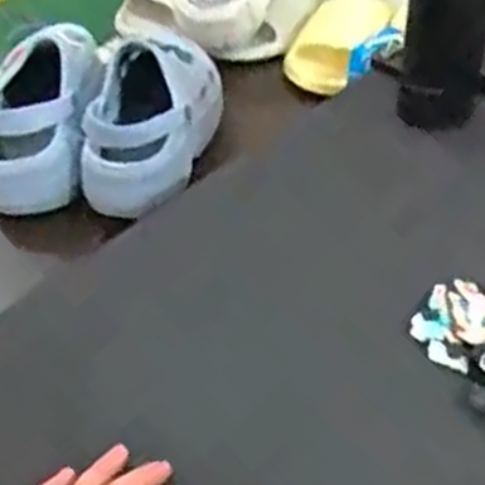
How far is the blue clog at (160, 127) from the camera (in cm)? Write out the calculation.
Opposite edges: (186, 39), (106, 217)
Physical size ≈ 19.1 cm
Size in pixels = √((186 − 106)² + (217 − 39)²) = 195 px
Focal length ≈ 890 px
Distance = focal length × physical size / size in pixels = 890 × 19.1 / 195 = 87.2 cm
